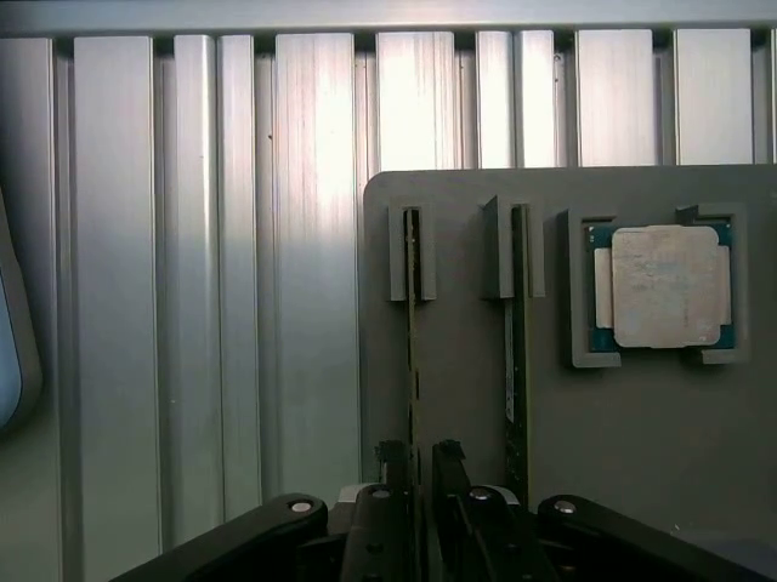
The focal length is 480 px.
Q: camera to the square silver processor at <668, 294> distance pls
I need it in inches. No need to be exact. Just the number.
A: 7
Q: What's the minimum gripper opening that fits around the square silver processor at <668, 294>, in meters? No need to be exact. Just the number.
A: 0.04
